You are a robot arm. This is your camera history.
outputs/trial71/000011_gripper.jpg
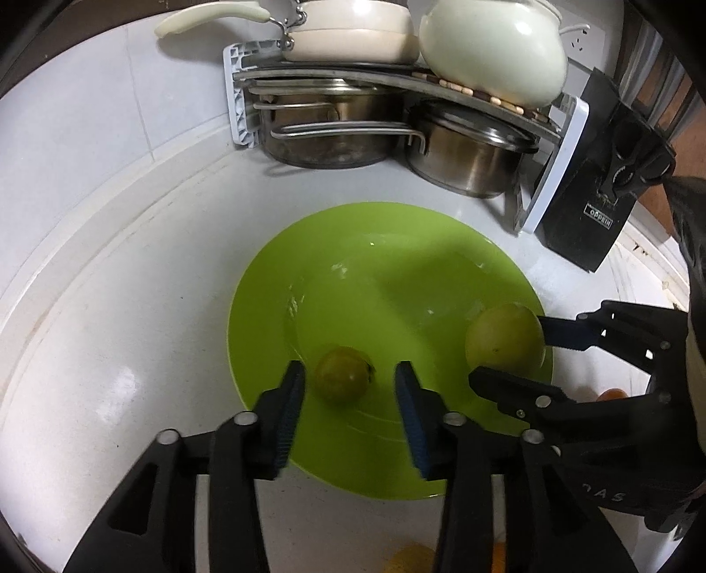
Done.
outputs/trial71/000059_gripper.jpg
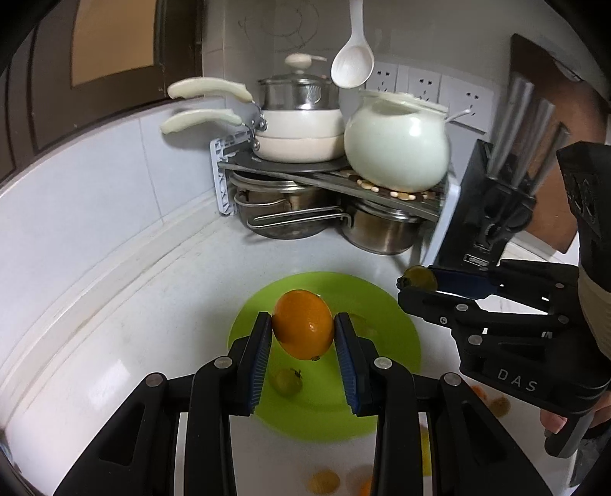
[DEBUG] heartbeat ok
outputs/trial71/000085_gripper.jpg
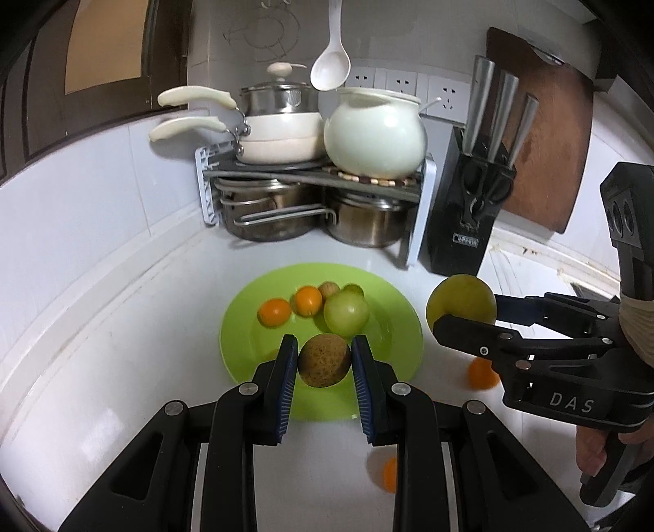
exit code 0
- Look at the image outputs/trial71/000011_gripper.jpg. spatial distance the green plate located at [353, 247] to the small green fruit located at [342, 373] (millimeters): 113
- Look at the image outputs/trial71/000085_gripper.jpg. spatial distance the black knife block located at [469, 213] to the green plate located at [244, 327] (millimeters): 334
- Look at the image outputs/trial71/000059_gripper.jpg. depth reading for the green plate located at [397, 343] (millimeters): 246
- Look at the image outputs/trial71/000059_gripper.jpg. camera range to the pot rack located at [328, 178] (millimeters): 327
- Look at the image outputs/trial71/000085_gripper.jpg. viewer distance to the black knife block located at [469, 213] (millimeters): 309
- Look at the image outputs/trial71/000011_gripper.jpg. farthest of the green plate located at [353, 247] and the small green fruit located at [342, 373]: green plate
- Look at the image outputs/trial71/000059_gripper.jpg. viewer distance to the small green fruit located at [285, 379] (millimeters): 197
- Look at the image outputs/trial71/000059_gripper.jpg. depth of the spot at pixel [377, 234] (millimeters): 370
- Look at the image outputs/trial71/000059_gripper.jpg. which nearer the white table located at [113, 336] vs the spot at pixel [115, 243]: white table located at [113, 336]
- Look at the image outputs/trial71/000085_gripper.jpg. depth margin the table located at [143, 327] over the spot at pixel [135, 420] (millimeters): 96
